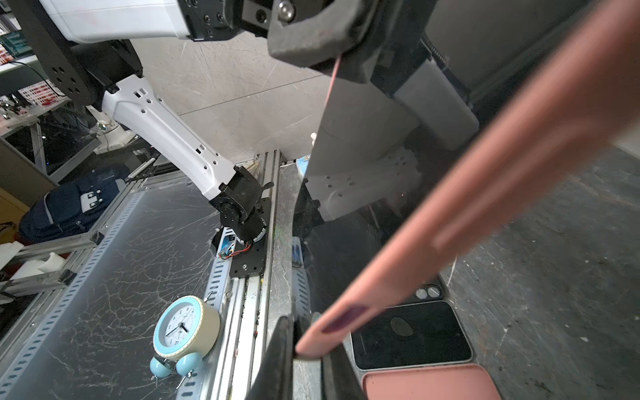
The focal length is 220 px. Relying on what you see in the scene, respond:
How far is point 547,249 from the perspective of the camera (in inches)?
13.52

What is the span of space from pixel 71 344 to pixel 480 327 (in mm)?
698

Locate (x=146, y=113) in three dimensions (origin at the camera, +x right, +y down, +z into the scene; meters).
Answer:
(-0.231, -0.115, 0.319)

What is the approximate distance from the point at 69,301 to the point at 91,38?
21.16 inches

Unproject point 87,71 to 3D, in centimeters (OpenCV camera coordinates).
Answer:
(-27.3, -14.9, 27.7)

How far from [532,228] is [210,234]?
627 millimetres

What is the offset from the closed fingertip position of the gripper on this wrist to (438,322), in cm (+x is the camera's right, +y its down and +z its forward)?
(18.1, 10.8, 21.5)

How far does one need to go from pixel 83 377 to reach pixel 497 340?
63.8cm

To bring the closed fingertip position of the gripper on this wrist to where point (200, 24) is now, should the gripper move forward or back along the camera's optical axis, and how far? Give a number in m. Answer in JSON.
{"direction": "forward", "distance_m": 0.095}

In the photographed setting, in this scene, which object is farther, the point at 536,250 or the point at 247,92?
the point at 247,92

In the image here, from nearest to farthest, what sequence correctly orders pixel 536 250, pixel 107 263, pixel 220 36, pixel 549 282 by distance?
pixel 220 36 < pixel 549 282 < pixel 536 250 < pixel 107 263

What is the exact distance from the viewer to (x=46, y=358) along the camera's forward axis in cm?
41.5

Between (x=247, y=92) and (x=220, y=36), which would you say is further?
(x=247, y=92)

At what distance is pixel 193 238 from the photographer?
537mm

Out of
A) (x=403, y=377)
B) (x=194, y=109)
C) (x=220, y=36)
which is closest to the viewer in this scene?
(x=220, y=36)

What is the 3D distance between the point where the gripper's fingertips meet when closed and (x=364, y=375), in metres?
0.263

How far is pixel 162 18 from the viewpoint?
0.200 m

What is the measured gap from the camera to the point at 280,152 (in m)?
0.720

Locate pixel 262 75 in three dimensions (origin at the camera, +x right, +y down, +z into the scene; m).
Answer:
(-0.122, -0.308, 0.592)

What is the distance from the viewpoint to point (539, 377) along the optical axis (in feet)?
0.844

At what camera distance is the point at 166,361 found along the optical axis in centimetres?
32.7

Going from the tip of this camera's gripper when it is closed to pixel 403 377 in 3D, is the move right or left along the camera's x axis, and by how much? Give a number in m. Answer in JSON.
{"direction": "right", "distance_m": 0.120}

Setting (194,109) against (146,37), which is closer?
(146,37)

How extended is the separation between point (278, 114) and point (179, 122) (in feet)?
1.160

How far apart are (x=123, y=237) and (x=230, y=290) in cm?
40.5

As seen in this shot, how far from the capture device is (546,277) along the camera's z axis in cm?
32.0

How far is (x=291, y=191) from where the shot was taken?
575 mm
